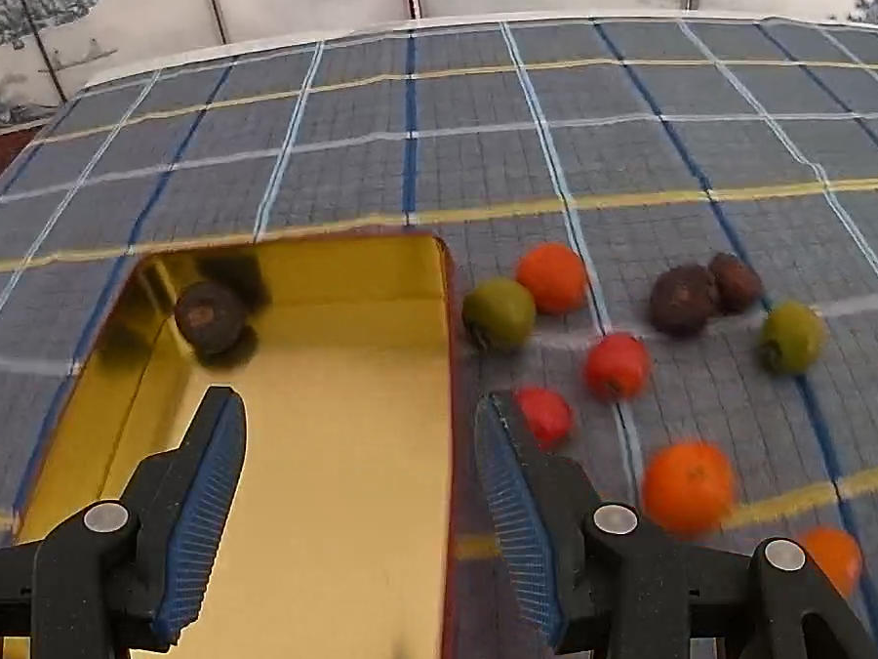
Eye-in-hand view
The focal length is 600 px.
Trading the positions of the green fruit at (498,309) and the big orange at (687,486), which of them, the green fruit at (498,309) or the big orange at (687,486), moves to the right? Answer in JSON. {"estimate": "the green fruit"}
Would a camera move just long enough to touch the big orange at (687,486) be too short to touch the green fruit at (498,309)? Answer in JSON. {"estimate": "yes"}
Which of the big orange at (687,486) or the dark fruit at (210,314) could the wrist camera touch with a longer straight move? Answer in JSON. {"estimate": "the dark fruit"}
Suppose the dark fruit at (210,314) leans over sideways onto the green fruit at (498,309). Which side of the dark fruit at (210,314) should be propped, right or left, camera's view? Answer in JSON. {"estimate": "right"}
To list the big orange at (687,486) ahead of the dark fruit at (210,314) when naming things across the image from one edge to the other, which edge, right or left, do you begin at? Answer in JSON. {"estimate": "right"}
